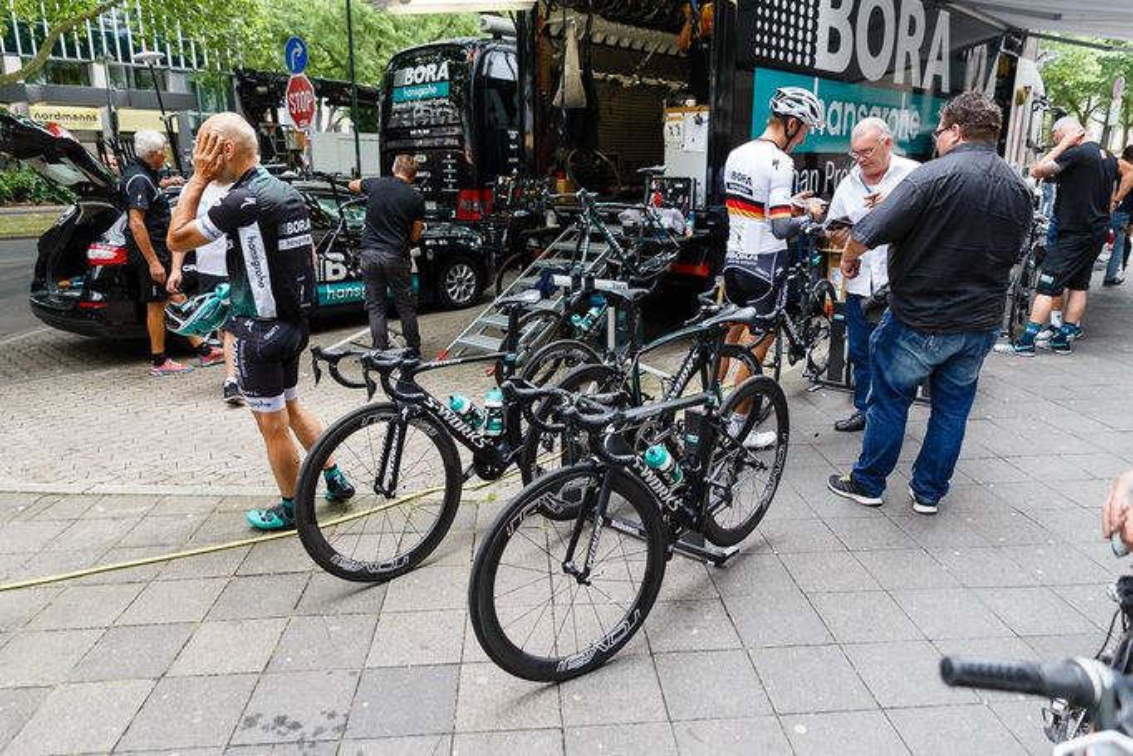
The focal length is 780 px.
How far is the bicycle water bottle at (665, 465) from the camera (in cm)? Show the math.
Edges: (649, 445), (676, 486)
Real size ≈ 19.2 cm
Apparent size = sqrt((676 - 649)^2 + (486 - 445)^2) = 49 px
Depth = focal length * real size / apparent size = 780 * 19.2 / 49 = 305.6 cm
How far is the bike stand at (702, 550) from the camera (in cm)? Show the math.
Edges: (676, 540), (733, 557)
Real size ≈ 27.5 cm
Apparent size = sqrt((733 - 676)^2 + (557 - 540)^2) = 59 px
Depth = focal length * real size / apparent size = 780 * 27.5 / 59 = 363.6 cm
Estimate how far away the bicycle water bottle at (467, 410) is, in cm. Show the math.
Edges: (449, 395), (481, 426)
Real size ≈ 20.6 cm
Apparent size = sqrt((481 - 449)^2 + (426 - 395)^2) = 45 px
Depth = focal length * real size / apparent size = 780 * 20.6 / 45 = 357.1 cm
